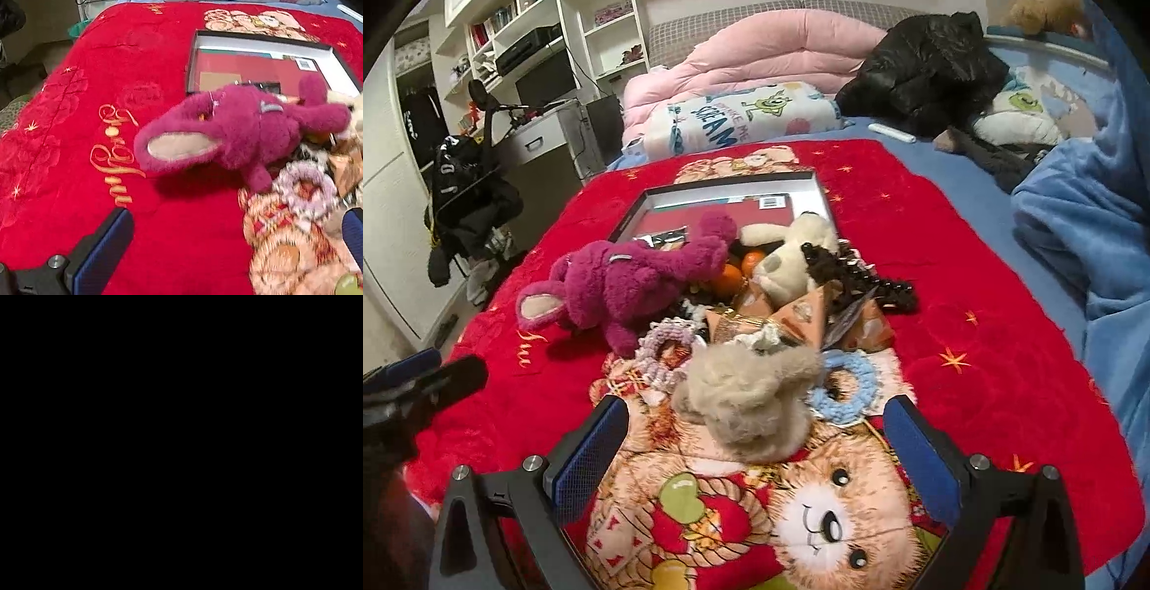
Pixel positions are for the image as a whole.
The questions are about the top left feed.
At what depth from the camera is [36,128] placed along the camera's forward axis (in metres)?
0.363

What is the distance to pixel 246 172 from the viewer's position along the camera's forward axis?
25.4cm

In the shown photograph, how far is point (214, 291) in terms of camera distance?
0.203 meters

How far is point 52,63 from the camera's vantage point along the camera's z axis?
4.800 ft

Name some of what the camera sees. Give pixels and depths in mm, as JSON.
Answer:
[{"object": "red blanket", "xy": [55, 181], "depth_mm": 289}]

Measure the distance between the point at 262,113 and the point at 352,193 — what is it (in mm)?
142

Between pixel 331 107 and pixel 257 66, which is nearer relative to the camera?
pixel 331 107

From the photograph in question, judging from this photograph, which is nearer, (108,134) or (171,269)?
(171,269)

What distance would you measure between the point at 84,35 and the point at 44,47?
4.753 feet

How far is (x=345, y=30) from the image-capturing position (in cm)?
55.9

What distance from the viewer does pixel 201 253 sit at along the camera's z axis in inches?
8.93

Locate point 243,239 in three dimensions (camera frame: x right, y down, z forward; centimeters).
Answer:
(5.9, 9.3, 23.1)

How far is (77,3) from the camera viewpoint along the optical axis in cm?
110.2

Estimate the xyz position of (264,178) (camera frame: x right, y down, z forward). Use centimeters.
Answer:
(8.7, 3.4, 25.0)

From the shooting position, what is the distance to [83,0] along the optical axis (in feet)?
3.613

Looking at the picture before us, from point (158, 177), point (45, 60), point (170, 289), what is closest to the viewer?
point (170, 289)

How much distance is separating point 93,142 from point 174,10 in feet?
1.608

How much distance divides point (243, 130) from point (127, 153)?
0.508 ft
